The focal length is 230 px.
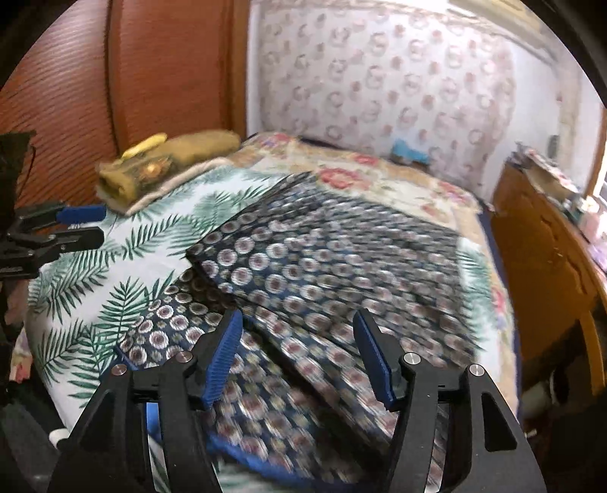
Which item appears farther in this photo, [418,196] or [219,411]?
[418,196]

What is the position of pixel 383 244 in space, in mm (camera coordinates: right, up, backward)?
(102, 8, -267)

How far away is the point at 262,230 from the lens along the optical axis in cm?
21.4

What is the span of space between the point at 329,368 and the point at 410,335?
92 millimetres

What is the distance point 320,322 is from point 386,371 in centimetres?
10.3

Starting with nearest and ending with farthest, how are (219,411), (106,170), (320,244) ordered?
(219,411) → (320,244) → (106,170)

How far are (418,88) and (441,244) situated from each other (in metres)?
1.82

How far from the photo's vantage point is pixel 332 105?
1.68m

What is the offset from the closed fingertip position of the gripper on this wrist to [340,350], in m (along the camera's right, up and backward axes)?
(0.028, -0.031, -0.019)

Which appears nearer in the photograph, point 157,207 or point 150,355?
point 150,355

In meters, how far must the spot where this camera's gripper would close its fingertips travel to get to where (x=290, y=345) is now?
0.04

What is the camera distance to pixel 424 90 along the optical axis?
1.30 metres

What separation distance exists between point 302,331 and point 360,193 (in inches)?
34.21

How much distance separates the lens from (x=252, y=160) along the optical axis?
109.1 centimetres

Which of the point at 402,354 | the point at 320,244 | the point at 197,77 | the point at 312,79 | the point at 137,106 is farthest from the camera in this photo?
the point at 312,79

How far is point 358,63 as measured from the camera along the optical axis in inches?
53.91

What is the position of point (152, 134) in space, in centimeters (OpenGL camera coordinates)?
(-63.8, 51.2, -78.6)

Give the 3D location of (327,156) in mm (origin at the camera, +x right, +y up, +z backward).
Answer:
(165, 530, -1227)

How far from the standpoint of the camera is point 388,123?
1602 mm

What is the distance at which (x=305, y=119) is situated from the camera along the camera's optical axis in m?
1.85

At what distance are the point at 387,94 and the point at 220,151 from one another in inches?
66.89

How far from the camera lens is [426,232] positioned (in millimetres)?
265

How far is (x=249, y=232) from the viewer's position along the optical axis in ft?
0.68

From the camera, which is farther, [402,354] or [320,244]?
[320,244]

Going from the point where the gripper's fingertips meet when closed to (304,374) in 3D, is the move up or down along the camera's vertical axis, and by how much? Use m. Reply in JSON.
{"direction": "down", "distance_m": 0.041}

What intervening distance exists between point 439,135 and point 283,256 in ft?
6.34

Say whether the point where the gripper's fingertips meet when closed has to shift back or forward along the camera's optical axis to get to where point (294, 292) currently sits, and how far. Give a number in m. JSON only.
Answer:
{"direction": "forward", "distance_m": 0.061}
